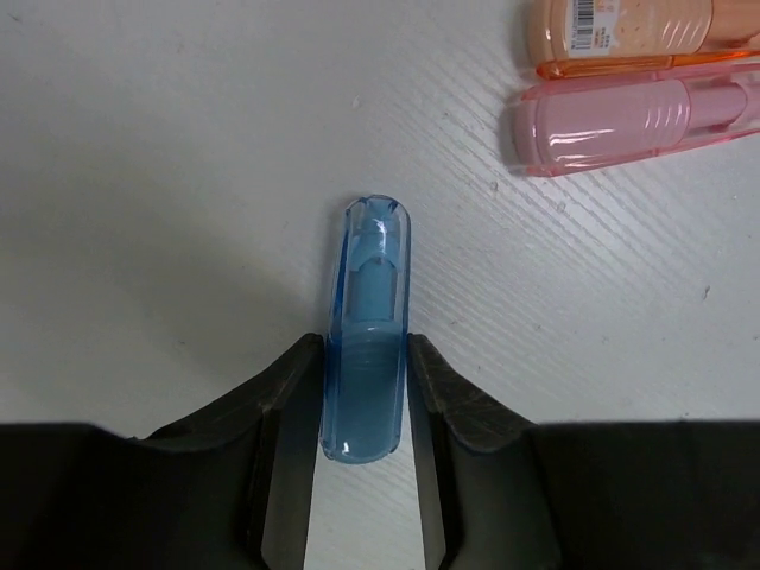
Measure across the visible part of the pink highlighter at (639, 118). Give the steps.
Physical span ≈ 2.5 cm
Endpoints: (632, 73), (646, 156)
Span in pixels = √((646 − 632)² + (156 − 73)²) = 84 px
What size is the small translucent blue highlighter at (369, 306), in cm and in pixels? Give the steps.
Physical span ≈ 8.5 cm
Endpoints: (358, 464), (377, 196)
Span in pixels = √((377 − 358)² + (464 − 196)²) = 269 px
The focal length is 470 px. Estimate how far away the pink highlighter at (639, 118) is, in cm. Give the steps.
Distance from the camera = focal length × physical span / span in pixels = 470 × 2.5 / 84 = 14.0 cm
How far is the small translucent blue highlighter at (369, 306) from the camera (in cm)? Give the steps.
Distance from the camera = focal length × physical span / span in pixels = 470 × 8.5 / 269 = 14.9 cm
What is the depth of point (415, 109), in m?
0.14
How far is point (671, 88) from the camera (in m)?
0.14
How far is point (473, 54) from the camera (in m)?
0.14
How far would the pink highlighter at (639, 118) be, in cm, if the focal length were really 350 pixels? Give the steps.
Distance from the camera = focal length × physical span / span in pixels = 350 × 2.5 / 84 = 10.4 cm
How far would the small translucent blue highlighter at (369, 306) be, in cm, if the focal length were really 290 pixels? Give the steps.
Distance from the camera = focal length × physical span / span in pixels = 290 × 8.5 / 269 = 9.2 cm
